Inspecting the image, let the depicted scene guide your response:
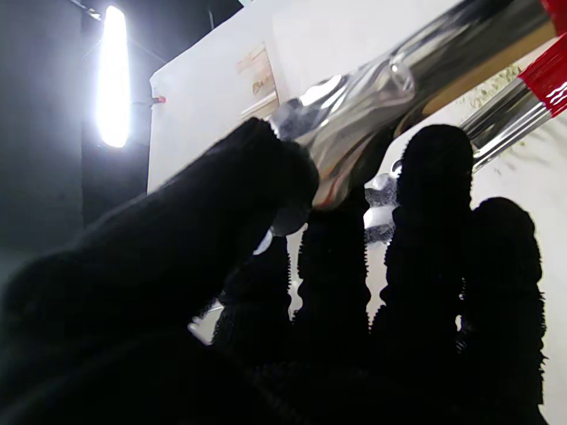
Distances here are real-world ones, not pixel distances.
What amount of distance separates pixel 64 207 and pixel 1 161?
43.0 cm

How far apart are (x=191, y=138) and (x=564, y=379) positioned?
1016mm

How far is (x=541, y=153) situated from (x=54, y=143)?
2.785 metres

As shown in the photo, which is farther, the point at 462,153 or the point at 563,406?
the point at 563,406

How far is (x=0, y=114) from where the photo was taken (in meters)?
2.235

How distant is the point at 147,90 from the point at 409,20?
978mm

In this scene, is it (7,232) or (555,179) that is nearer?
(555,179)

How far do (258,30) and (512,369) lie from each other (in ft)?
3.579

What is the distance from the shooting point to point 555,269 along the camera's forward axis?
0.440 m

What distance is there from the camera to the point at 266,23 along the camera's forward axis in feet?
3.209

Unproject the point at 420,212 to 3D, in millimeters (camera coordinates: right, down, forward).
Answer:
(39, 0, 88)

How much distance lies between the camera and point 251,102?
915mm

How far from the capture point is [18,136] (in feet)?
7.452

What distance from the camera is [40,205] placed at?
226.5 cm

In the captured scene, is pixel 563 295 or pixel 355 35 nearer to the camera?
pixel 563 295

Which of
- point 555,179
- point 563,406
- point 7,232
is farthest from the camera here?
point 7,232

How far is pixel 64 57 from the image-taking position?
2538 mm

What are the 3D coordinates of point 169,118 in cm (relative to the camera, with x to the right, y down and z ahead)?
(-37.8, -31.5, 112.3)

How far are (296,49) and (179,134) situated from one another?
0.451m

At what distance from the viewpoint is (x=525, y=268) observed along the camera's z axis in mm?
80

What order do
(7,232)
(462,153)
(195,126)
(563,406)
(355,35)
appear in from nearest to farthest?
(462,153) → (563,406) → (355,35) → (195,126) → (7,232)

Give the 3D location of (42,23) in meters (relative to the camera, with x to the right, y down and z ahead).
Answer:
(-1.727, -1.359, 2.488)

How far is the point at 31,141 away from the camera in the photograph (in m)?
2.311
